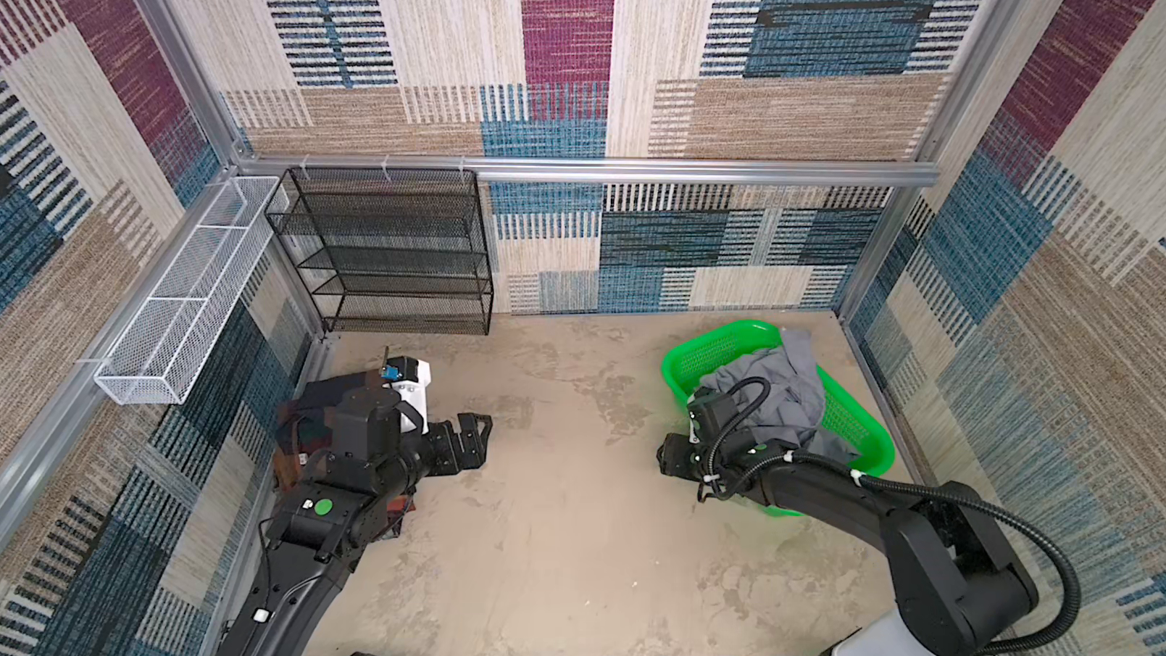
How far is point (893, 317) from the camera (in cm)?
110.3
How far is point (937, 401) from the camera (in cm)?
99.0
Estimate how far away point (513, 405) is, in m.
1.088
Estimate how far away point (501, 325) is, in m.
1.224
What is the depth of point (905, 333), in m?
1.068
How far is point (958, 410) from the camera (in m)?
0.933
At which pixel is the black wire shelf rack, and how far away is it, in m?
(425, 267), 1.168 m
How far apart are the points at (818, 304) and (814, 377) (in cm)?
36.9
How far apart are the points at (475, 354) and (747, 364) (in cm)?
55.0
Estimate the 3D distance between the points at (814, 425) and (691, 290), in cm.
41.1
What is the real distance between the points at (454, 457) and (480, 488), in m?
0.354
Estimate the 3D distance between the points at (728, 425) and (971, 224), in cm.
55.7
